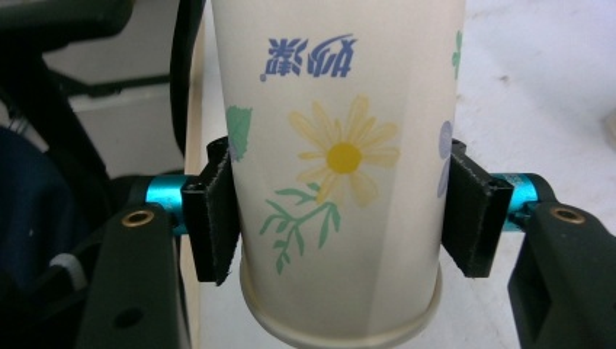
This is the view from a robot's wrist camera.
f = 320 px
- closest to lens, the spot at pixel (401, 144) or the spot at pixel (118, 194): the spot at pixel (401, 144)
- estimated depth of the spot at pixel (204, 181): 8.1 cm
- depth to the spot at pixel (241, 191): 8.3 cm
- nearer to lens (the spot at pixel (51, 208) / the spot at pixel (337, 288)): the spot at pixel (337, 288)
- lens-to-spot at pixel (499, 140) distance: 22.5 cm
